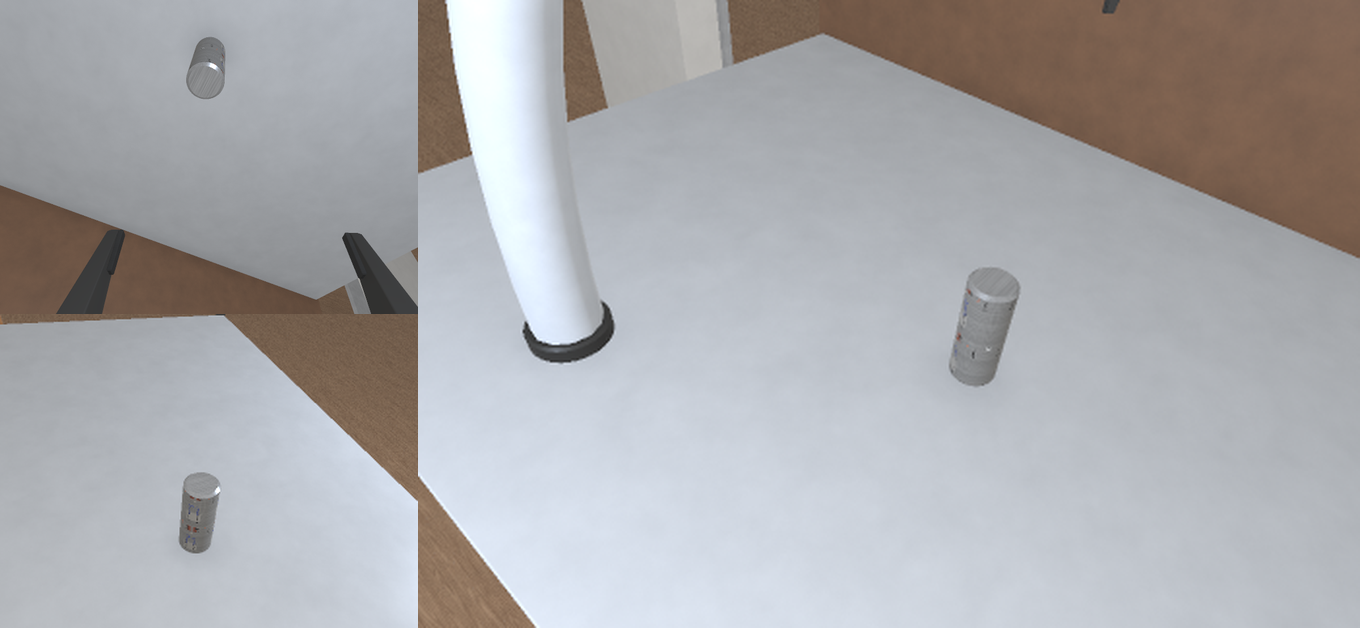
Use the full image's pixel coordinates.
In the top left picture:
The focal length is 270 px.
- fingertip-to-can seen at x=207, y=69 lateral offset: Left by 2 centimetres
- remaining gripper advance to the can seen at x=207, y=69: 27 centimetres
